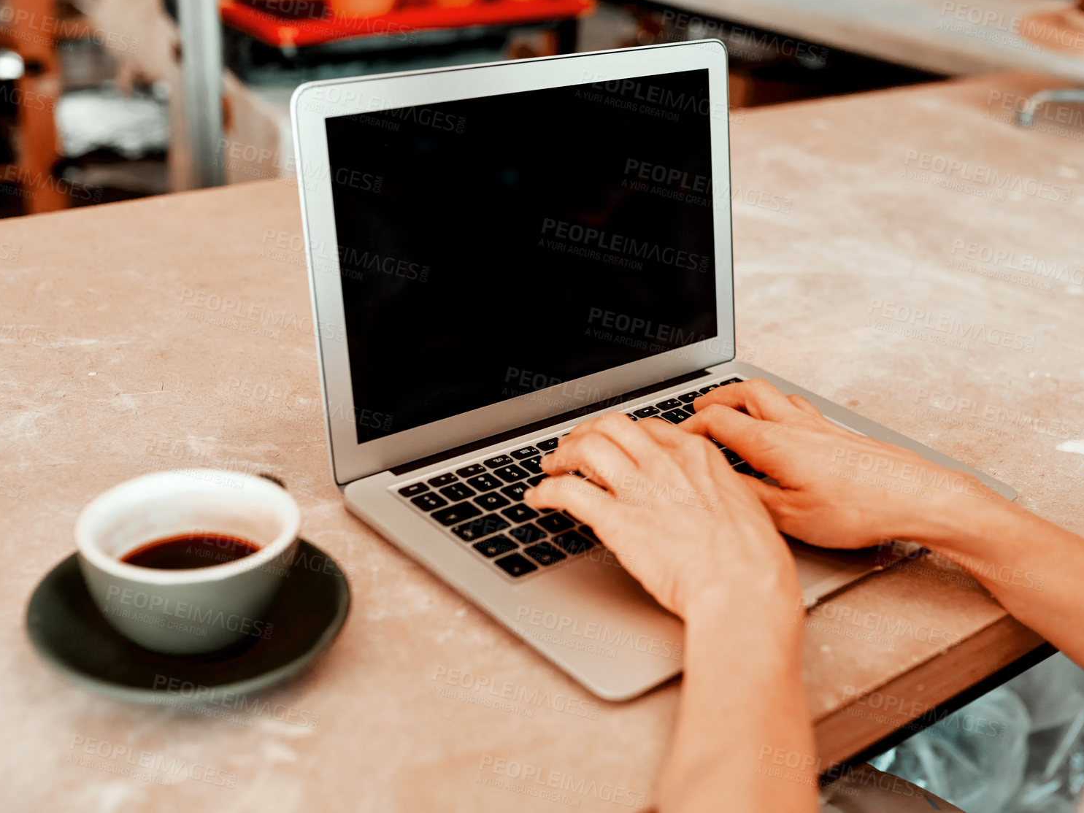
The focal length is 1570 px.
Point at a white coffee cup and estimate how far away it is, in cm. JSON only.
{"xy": [198, 588], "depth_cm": 70.8}
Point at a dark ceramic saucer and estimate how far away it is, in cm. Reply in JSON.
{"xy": [187, 676], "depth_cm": 72.7}
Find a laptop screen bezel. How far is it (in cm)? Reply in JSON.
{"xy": [483, 86], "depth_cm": 87.7}
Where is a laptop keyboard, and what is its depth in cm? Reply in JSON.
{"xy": [506, 510], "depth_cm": 86.2}
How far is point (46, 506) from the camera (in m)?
0.859
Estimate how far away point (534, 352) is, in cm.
94.3
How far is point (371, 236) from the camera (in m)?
0.846
